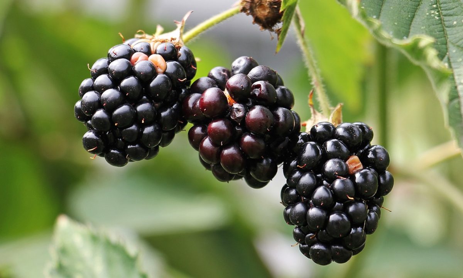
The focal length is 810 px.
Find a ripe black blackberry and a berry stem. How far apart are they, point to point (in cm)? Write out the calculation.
Ripe black blackberry: pixel (335, 190), depth ≈ 13.2 cm
Berry stem: pixel (312, 65), depth ≈ 15.1 cm
Offset across the image ≈ 2.2 cm
Depth offset = 15.1 − 13.2 = 1.9 cm
Distance = √(offset across the image² + depth offset²) = √(2.2² + 1.9²) = 2.9 cm
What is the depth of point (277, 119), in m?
0.137
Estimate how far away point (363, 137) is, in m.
0.140
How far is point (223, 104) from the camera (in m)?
0.137
